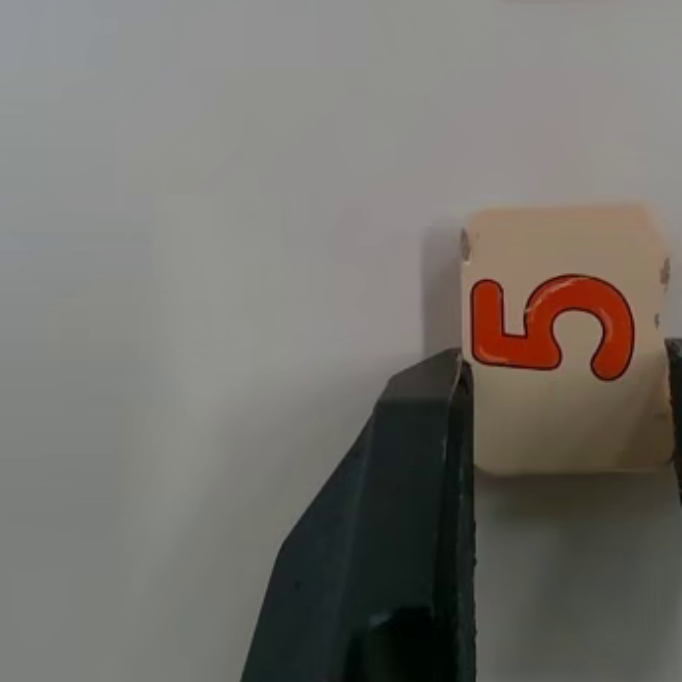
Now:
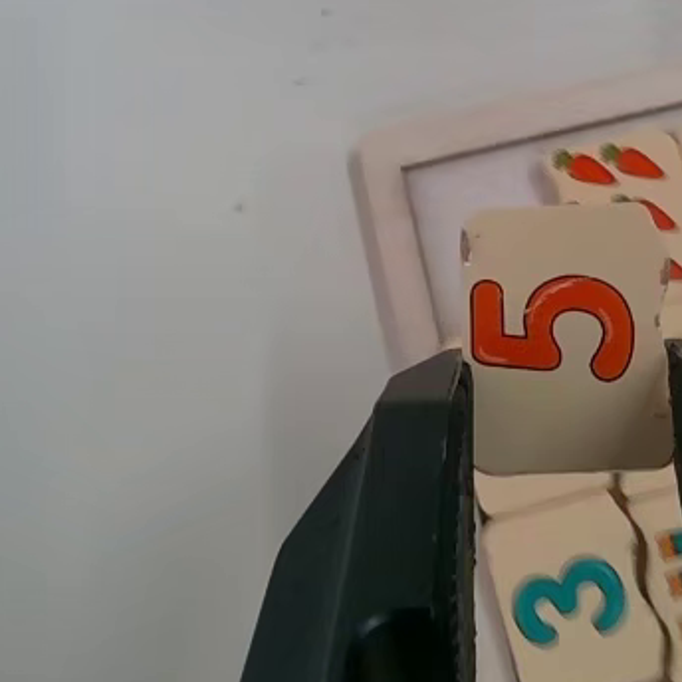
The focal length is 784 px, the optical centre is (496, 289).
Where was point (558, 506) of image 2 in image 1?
out of view
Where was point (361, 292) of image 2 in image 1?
out of view
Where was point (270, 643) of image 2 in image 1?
on the gripper
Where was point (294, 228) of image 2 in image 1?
out of view
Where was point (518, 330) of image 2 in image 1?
moved
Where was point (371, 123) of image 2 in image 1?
out of view
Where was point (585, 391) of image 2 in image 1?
moved
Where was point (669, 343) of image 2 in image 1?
on the gripper
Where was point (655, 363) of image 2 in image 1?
moved
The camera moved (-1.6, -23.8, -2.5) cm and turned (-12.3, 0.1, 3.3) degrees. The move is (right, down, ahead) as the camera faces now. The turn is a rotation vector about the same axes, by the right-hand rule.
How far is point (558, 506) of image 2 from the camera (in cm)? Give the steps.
Match in image 1: out of view, so can't triangulate
Depth by eye ≈ 15.0 cm
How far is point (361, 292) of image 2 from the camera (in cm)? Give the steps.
Match in image 1: out of view, so can't triangulate
Depth by eye ≈ 16.3 cm
